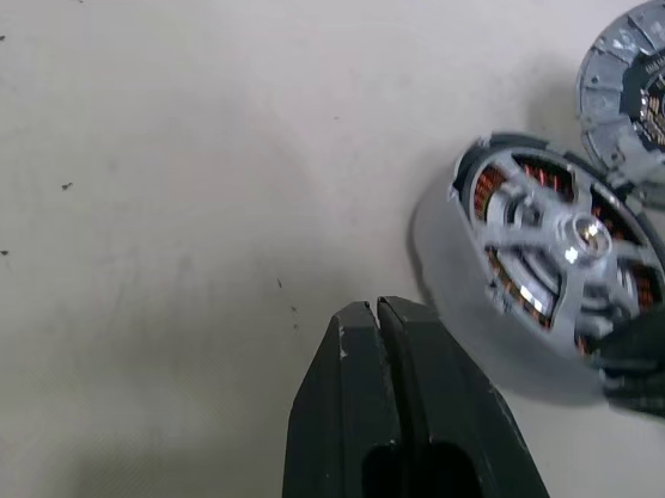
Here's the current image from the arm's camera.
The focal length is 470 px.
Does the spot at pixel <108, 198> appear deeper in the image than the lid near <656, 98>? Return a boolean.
false
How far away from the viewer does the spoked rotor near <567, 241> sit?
roughly 14.2 centimeters
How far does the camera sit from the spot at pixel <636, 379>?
roughly 12.0 centimeters
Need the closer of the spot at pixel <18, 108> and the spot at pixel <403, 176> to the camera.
the spot at pixel <18, 108>
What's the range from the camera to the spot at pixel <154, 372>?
roughly 10.4 centimeters
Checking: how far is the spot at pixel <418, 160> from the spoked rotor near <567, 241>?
roughly 5.6 centimeters
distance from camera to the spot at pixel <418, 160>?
roughly 16.8 centimeters
